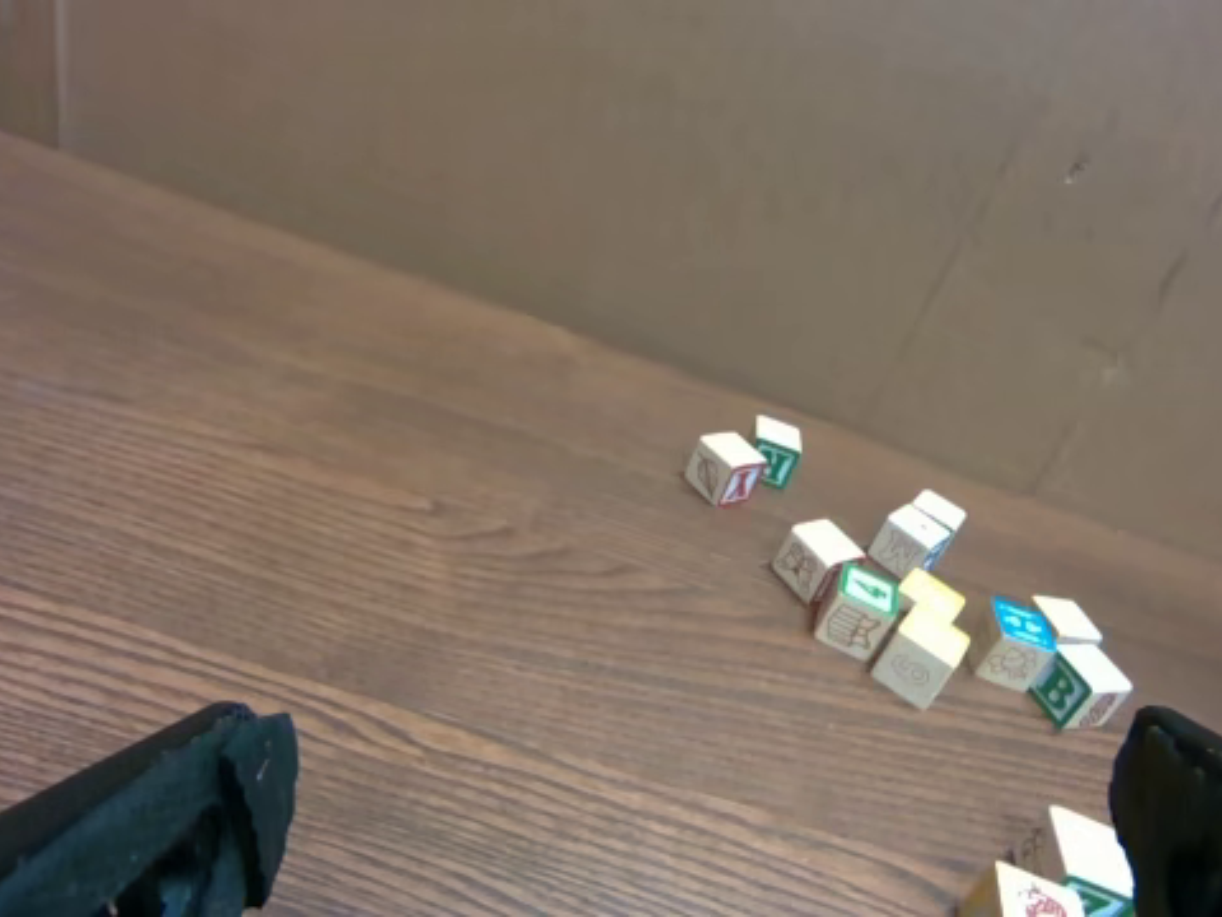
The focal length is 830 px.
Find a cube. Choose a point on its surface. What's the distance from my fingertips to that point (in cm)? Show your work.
Where the fingertips would meet: at (663, 754), depth ≈ 9.5 cm
Cube: at (1080, 691), depth ≈ 40.2 cm
Ahead = object depth - fingertip depth = 40.2 - 9.5 = 30.7 cm
Right of the fingertips ≈ 20.1 cm
Down from the fingertips ≈ 7.9 cm
Distance = √(ahead² + right² + down²) = √(30.7² + 20.1² + 7.9²) = 37.5 cm
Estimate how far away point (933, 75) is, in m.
0.531
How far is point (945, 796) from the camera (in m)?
0.345
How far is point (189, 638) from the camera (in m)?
0.285
